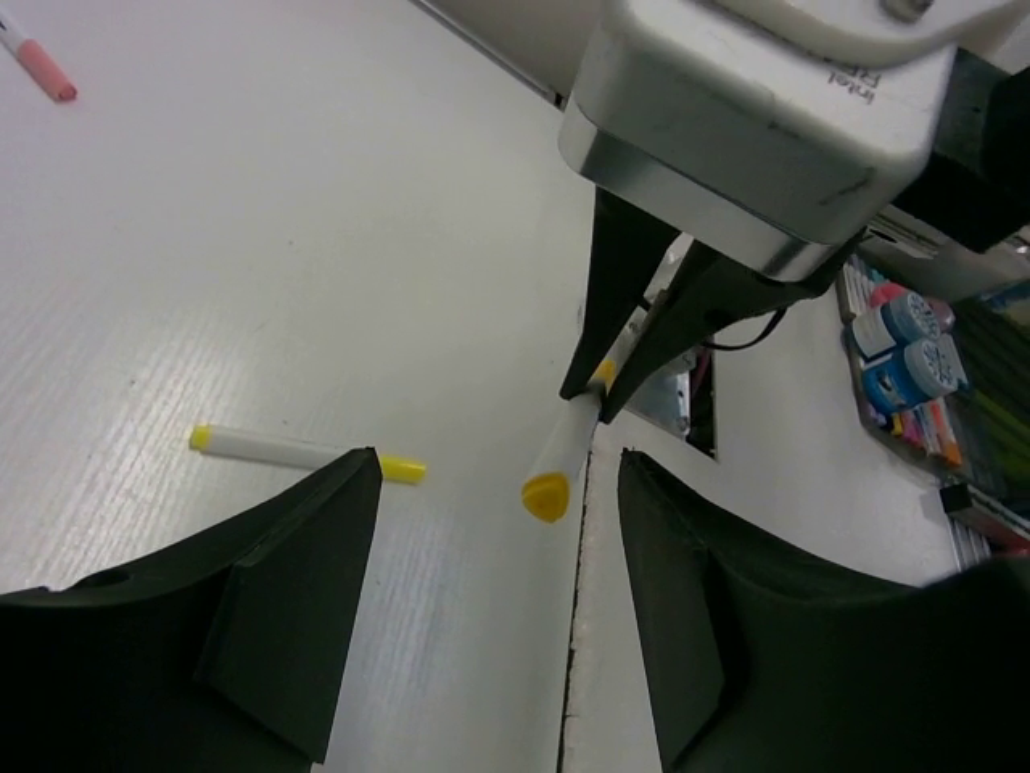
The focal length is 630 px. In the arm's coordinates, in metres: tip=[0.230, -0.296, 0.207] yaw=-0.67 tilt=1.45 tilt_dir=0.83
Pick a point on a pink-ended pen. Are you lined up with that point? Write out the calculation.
Pink-ended pen: pixel (34, 57)
Spot straight below the gripper: (492, 465)
Gap right in the image: about -0.193 m
Gap up in the image: about 0.268 m
Image right, in the arm's axes = (cos(yaw), sin(yaw)) = (cos(-0.67), sin(-0.67)) = (0.784, -0.621)
Image up, in the arm's axes = (-sin(yaw), cos(yaw)) = (0.621, 0.784)
Move = gap right * image right + gap up * image up = -0.193 * (0.784, -0.621) + 0.268 * (0.621, 0.784) = (0.015, 0.330) m
Target = tip + move = (0.230, -0.296) + (0.015, 0.330) = (0.245, 0.034) m
Distance to move = sqrt(0.015^2 + 0.330^2) = 0.330 m
Lined up (within 0.02 m)? 0.330 >= 0.02, so no
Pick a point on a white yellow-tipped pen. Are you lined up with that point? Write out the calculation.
White yellow-tipped pen: pixel (210, 438)
Spot straight below the gripper: (492, 465)
Gap right in the image: about -0.058 m
Gap up in the image: about 0.080 m
Image right, in the arm's axes = (cos(yaw), sin(yaw)) = (cos(-0.67), sin(-0.67)) = (0.784, -0.621)
Image up, in the arm's axes = (-sin(yaw), cos(yaw)) = (0.621, 0.784)
Move = gap right * image right + gap up * image up = -0.058 * (0.784, -0.621) + 0.080 * (0.621, 0.784) = (0.004, 0.099) m
Target = tip + move = (0.230, -0.296) + (0.004, 0.099) = (0.234, -0.197) m
Distance to move = sqrt(0.004^2 + 0.099^2) = 0.099 m
Lined up (within 0.02 m)? 0.099 >= 0.02, so no
